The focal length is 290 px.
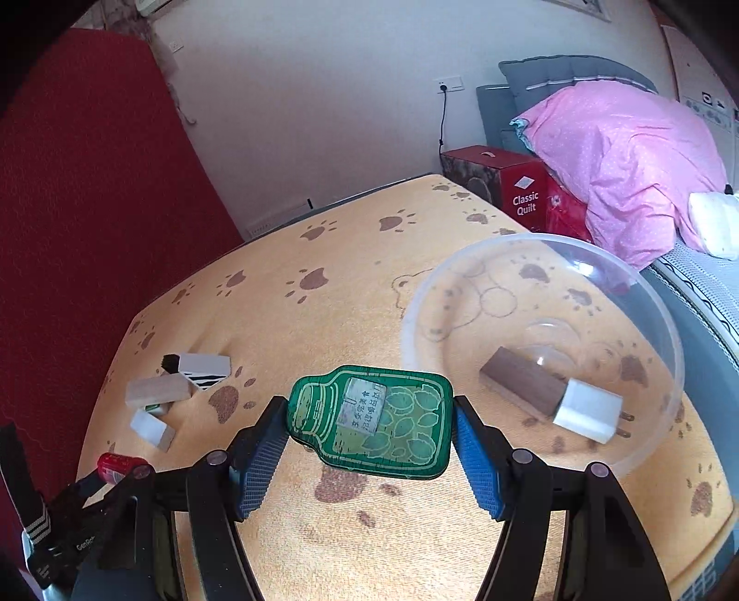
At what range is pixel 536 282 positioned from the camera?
0.784ft

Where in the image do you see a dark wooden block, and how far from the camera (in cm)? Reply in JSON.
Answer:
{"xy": [520, 386], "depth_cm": 16.6}

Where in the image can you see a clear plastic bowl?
(656,314)

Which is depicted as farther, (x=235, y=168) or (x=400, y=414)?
(x=235, y=168)

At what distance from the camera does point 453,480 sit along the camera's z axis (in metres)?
0.152

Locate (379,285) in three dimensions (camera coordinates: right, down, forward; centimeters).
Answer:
(0.9, -4.3, 29.9)

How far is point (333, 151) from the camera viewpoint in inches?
51.32

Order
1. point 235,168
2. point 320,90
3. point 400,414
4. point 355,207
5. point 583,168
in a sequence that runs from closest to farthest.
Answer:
point 400,414 < point 355,207 < point 583,168 < point 320,90 < point 235,168

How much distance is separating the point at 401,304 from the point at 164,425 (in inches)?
11.15

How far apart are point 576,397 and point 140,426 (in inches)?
16.68

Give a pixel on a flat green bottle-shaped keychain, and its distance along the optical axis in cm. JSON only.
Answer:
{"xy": [372, 423], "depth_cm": 10.1}

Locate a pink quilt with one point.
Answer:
(624,152)

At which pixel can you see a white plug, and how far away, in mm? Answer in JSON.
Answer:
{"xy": [589, 414], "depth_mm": 128}

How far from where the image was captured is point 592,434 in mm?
127

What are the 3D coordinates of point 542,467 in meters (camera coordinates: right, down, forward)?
(0.050, 0.041, 0.064)

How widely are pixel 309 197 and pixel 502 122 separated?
118.1cm

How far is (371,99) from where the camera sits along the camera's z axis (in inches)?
44.71

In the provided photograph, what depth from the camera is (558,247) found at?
0.229 m

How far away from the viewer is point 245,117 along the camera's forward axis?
1.077 meters

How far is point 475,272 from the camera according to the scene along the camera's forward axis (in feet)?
0.892

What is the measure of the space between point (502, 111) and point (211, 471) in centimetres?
177.3

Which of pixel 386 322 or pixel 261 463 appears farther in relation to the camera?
pixel 386 322
